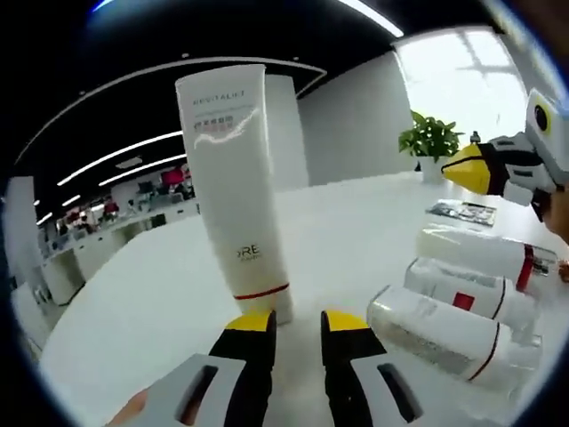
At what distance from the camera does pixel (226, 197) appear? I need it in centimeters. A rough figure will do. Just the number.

10

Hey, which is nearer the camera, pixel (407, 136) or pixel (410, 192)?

pixel (410, 192)

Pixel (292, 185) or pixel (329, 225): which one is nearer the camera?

pixel (329, 225)

